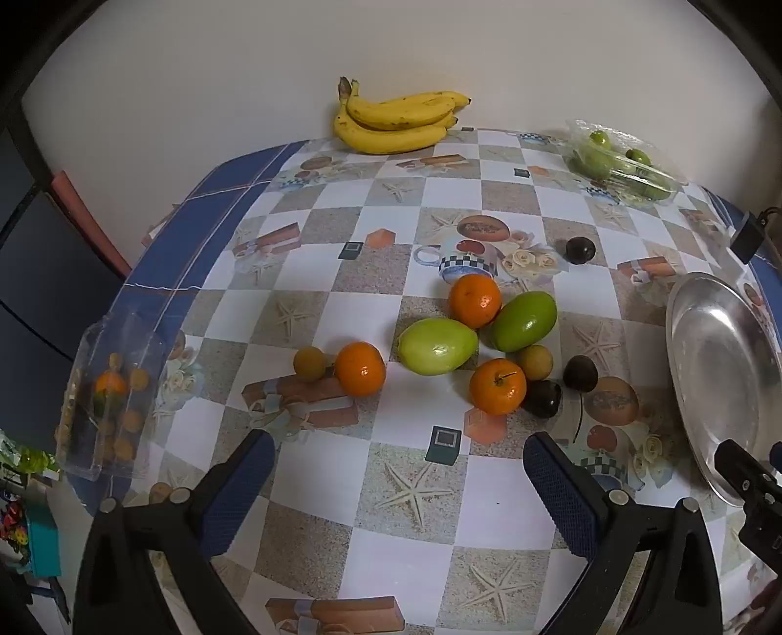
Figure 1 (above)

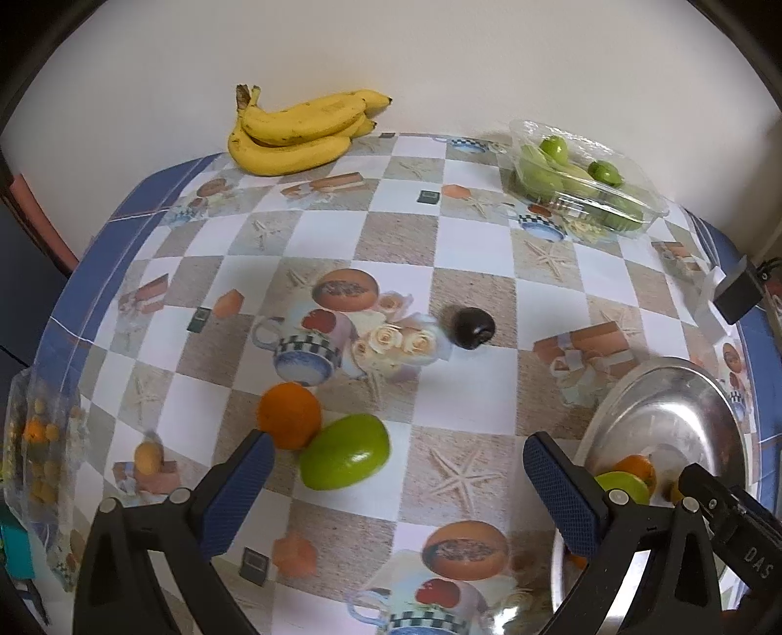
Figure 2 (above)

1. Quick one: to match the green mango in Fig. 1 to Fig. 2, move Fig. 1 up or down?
Down
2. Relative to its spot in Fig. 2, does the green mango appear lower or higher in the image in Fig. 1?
Higher
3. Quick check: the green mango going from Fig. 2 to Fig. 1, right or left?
Right
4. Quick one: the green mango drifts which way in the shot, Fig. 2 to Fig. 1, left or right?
Right
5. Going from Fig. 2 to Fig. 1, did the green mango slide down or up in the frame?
Up
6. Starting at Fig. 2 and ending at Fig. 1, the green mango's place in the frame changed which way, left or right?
Right
